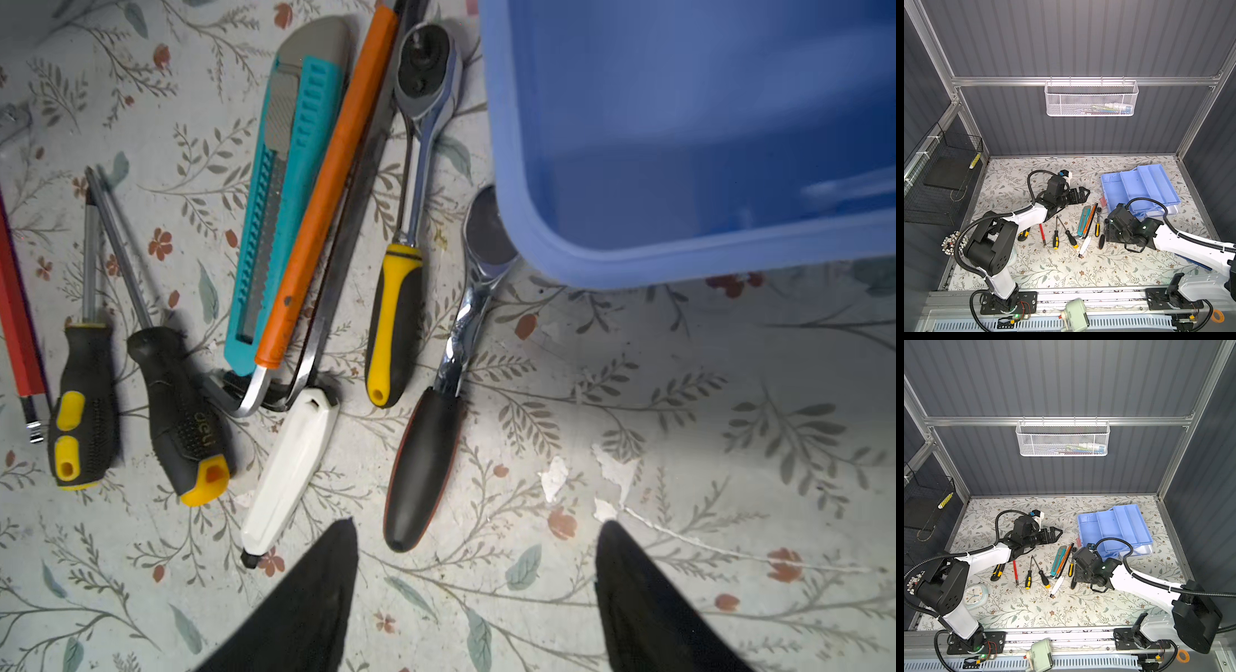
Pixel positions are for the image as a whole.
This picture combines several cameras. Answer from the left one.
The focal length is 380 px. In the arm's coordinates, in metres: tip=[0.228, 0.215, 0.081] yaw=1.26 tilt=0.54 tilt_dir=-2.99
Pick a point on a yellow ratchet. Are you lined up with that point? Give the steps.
Yellow ratchet: pixel (396, 302)
Going straight down, the gripper lands at: (515, 452)
Offset right in the picture ≈ -0.047 m
Offset up in the picture ≈ 0.061 m
Picture right, in the arm's axes = (cos(yaw), sin(yaw)) = (cos(1.26), sin(1.26)) = (0.306, 0.952)
Picture up, in the arm's axes = (-sin(yaw), cos(yaw)) = (-0.952, 0.306)
Move = offset right × picture right + offset up × picture up = -0.047 × (0.306, 0.952) + 0.061 × (-0.952, 0.306) = (-0.072, -0.026) m
New position = tip + move = (0.228, 0.215) + (-0.072, -0.026) = (0.156, 0.189) m
Distance to move = √((-0.072)² + (-0.026)²) = 0.077 m
Lined up (within 0.02 m)? 0.077 ≥ 0.02, so no
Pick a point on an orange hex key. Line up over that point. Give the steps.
Orange hex key: pixel (331, 192)
Going straight down, the gripper lands at: (515, 452)
Offset right in the picture ≈ -0.080 m
Offset up in the picture ≈ 0.108 m
Picture right, in the arm's axes = (cos(yaw), sin(yaw)) = (cos(1.26), sin(1.26)) = (0.306, 0.952)
Picture up, in the arm's axes = (-sin(yaw), cos(yaw)) = (-0.952, 0.306)
Move = offset right × picture right + offset up × picture up = -0.080 × (0.306, 0.952) + 0.108 × (-0.952, 0.306) = (-0.127, -0.043) m
New position = tip + move = (0.228, 0.215) + (-0.127, -0.043) = (0.101, 0.172) m
Distance to move = √((-0.127)² + (-0.043)²) = 0.134 m
Already lined up (within 0.02 m)? 0.134 ≥ 0.02, so no
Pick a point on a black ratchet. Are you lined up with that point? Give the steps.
Black ratchet: pixel (431, 430)
Going straight down, the gripper lands at: (515, 452)
Offset right in the picture ≈ -0.032 m
Offset up in the picture ≈ 0.012 m
Picture right, in the arm's axes = (cos(yaw), sin(yaw)) = (cos(1.26), sin(1.26)) = (0.306, 0.952)
Picture up, in the arm's axes = (-sin(yaw), cos(yaw)) = (-0.952, 0.306)
Move = offset right × picture right + offset up × picture up = -0.032 × (0.306, 0.952) + 0.012 × (-0.952, 0.306) = (-0.021, -0.027) m
New position = tip + move = (0.228, 0.215) + (-0.021, -0.027) = (0.207, 0.188) m
Distance to move = √((-0.021)² + (-0.027)²) = 0.034 m
Lined up (within 0.02 m)? 0.034 ≥ 0.02, so no
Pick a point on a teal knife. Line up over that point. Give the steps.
Teal knife: pixel (283, 192)
Going straight down, the gripper lands at: (515, 452)
Offset right in the picture ≈ -0.103 m
Offset up in the picture ≈ 0.110 m
Picture right, in the arm's axes = (cos(yaw), sin(yaw)) = (cos(1.26), sin(1.26)) = (0.306, 0.952)
Picture up, in the arm's axes = (-sin(yaw), cos(yaw)) = (-0.952, 0.306)
Move = offset right × picture right + offset up × picture up = -0.103 × (0.306, 0.952) + 0.110 × (-0.952, 0.306) = (-0.136, -0.064) m
New position = tip + move = (0.228, 0.215) + (-0.136, -0.064) = (0.092, 0.151) m
Distance to move = √((-0.136)² + (-0.064)²) = 0.150 m
Already lined up (within 0.02 m)? 0.150 ≥ 0.02, so no
